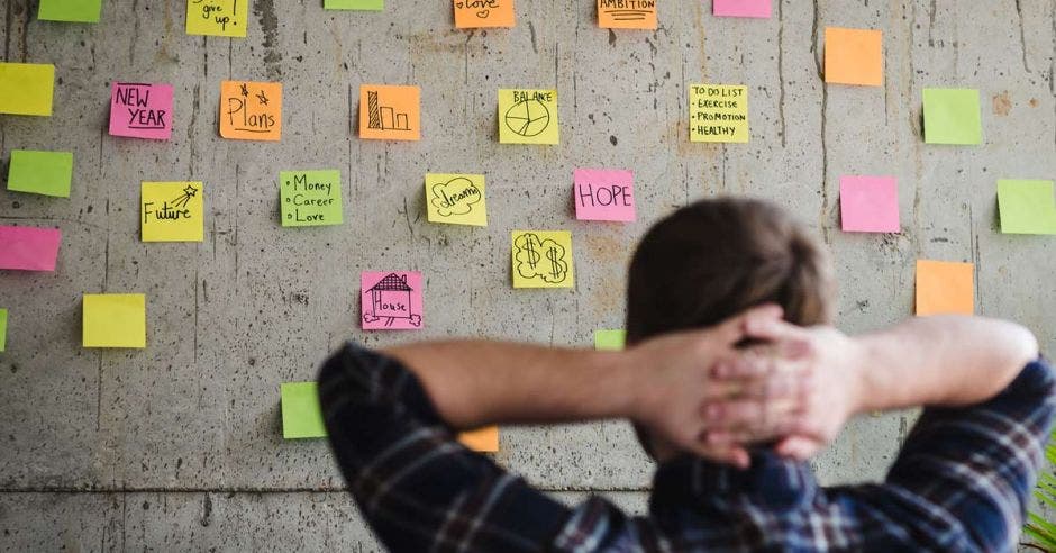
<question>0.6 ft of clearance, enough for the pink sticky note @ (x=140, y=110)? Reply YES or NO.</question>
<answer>YES</answer>
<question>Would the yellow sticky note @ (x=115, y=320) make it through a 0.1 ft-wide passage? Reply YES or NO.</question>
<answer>NO</answer>
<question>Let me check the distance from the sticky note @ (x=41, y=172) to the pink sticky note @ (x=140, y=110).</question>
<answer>about 0.5 ft</answer>
